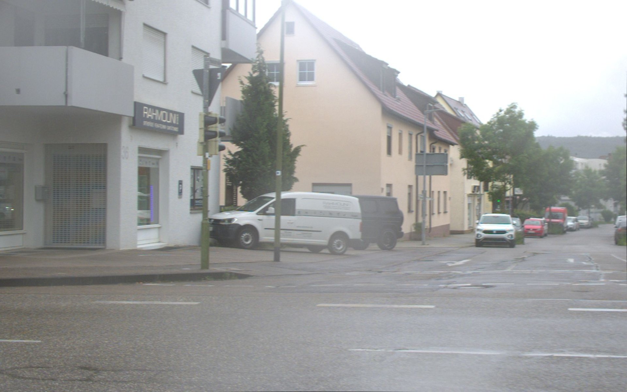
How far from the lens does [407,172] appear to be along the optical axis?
5631cm

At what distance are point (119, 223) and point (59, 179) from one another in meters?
1.92

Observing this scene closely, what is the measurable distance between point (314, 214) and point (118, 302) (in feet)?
62.9

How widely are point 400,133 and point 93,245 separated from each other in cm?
2945

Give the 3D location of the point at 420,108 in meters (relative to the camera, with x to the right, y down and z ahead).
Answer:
(6.08, -4.58, 62.15)

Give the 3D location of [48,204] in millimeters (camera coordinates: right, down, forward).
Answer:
(-6335, 296, 26915)

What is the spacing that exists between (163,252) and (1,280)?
7.74 meters

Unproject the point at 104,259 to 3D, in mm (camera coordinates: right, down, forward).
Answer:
(-4299, 1380, 23180)

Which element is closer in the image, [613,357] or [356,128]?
[613,357]

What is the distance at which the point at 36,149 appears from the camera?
26.6 m

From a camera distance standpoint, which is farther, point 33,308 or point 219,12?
point 219,12

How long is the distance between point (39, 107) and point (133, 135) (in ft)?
9.35

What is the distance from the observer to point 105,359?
9616 mm

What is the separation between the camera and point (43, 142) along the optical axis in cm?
2663

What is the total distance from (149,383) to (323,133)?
4429 cm

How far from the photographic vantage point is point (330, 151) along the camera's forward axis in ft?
172

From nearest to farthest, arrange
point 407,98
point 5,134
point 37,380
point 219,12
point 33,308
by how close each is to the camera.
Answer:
point 37,380 → point 33,308 → point 5,134 → point 219,12 → point 407,98

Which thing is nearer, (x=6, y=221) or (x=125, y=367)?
(x=125, y=367)

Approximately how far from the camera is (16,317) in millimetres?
12796

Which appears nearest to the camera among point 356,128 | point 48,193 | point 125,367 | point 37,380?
point 37,380

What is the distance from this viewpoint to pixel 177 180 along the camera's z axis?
3036 centimetres

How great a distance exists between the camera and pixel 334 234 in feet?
110

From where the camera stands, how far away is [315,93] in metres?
52.7
